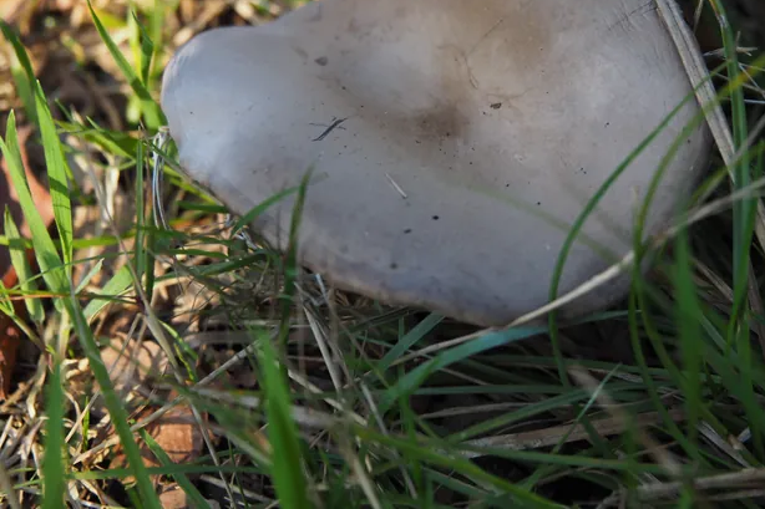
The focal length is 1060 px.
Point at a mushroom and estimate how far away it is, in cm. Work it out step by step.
Location: (452, 106)
Opposite edges: (180, 154), (680, 69)
Apparent size = √((680 - 180)² + (154 - 69)²) = 507 px
Physical size ≈ 8.2 cm
Distance = focal length · physical size / apparent size = 1060 · 8.2 / 507 = 17.1 cm
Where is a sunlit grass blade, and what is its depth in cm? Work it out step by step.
Location: (114, 406)
Opposite edges: (69, 296), (153, 508)
Apparent size = √((153 - 69)² + (508 - 296)²) = 228 px
Physical size ≈ 3.1 cm
Distance = focal length · physical size / apparent size = 1060 · 3.1 / 228 = 14.4 cm
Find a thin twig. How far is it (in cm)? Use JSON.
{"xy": [726, 154], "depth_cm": 16.8}
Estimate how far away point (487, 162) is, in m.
0.172
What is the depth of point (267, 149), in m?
0.160
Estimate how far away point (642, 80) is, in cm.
16.7
